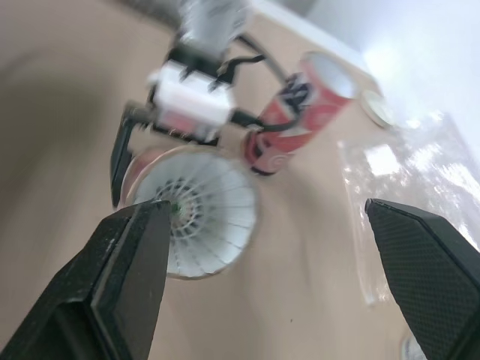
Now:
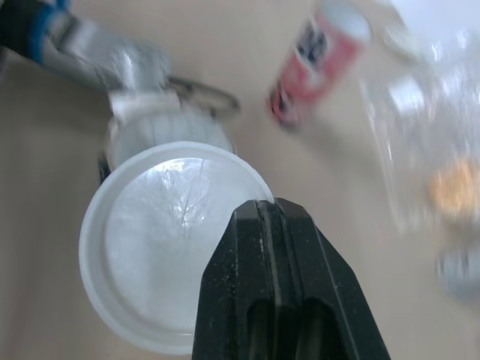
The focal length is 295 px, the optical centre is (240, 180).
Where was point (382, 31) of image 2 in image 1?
[362, 97]
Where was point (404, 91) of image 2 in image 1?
[379, 155]
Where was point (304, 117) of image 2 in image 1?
[279, 166]
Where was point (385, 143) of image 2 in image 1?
[357, 204]
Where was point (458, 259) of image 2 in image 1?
hidden
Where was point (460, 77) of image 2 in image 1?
[433, 151]
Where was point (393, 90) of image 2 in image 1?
[369, 152]
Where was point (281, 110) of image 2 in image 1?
[255, 156]
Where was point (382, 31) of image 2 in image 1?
[362, 96]
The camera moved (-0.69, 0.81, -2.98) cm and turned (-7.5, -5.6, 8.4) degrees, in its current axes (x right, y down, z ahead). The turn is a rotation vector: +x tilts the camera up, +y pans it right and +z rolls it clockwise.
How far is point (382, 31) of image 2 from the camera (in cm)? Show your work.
In image 1: (362, 97)
Lens distortion: small
With the camera's turn undone = (362, 97) rotated by (7.5, 5.6, -8.4) degrees = (387, 27)
Parallax in x = 387 - 382 = 5 px, too small to triangulate
Estimated depth: about 65.2 cm
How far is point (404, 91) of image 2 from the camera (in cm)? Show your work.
In image 1: (379, 155)
Lens distortion: small
With the camera's turn undone = (379, 155) rotated by (7.5, 5.6, -8.4) degrees = (412, 89)
Parallax in x = 412 - 404 = 8 px, too small to triangulate
Estimated depth: about 46.2 cm
